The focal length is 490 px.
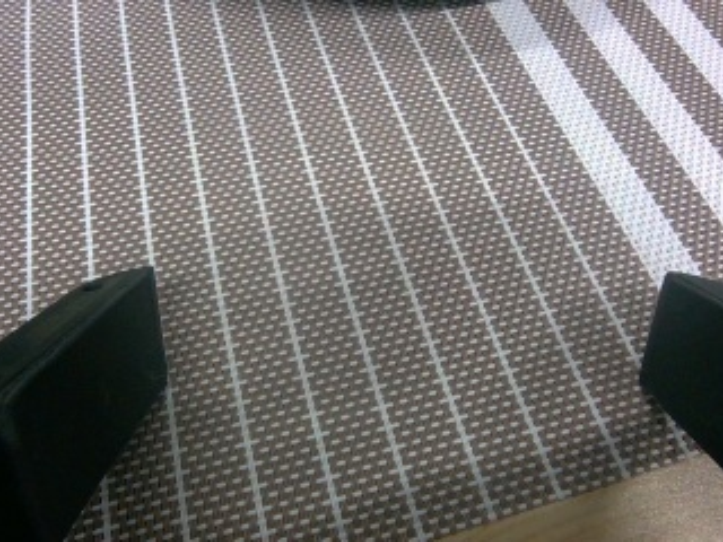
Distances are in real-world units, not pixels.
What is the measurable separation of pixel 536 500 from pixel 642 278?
0.170 feet

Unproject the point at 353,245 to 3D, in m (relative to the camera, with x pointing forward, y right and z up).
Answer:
(0.107, -0.002, 0.006)

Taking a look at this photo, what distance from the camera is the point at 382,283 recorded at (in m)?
0.103

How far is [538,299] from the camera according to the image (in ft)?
0.335

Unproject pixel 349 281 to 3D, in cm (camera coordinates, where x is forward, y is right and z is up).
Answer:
(10.3, -0.3, -0.2)

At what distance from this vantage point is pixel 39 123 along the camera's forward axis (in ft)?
0.395

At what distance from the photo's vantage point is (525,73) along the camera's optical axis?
13.0cm

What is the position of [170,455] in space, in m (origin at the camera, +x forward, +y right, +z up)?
(0.088, -0.035, -0.033)

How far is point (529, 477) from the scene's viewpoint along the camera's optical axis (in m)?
0.087

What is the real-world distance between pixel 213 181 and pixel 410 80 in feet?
0.189

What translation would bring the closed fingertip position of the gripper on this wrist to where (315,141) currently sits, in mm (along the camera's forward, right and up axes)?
(6, -20, 38)

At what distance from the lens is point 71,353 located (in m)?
0.061

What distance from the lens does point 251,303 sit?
3.96 inches

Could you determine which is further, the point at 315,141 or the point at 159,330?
the point at 315,141

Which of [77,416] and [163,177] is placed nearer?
[77,416]

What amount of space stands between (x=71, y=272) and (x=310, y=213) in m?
0.053

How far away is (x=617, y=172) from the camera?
0.117 meters

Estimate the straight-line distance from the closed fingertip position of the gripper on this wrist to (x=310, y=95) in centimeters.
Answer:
5.8

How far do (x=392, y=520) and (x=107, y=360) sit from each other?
53 millimetres

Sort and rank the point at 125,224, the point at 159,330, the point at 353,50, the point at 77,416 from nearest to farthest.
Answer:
1. the point at 77,416
2. the point at 159,330
3. the point at 125,224
4. the point at 353,50

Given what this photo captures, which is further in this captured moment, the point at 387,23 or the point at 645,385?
the point at 387,23

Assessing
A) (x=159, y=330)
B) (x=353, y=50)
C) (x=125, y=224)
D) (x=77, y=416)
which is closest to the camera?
(x=77, y=416)

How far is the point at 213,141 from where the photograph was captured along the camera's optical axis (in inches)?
4.67

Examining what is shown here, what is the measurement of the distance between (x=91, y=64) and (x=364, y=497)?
0.420ft

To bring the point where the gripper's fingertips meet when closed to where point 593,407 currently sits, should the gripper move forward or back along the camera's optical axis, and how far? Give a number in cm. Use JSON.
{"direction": "back", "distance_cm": 2.0}

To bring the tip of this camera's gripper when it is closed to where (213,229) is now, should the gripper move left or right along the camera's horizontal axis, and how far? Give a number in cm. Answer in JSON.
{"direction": "left", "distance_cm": 4.2}

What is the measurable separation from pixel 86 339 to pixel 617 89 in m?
0.135
